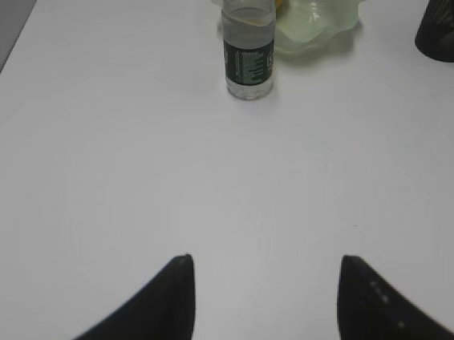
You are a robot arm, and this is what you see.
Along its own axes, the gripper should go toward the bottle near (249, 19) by 1.3 cm left and 7.9 cm up.
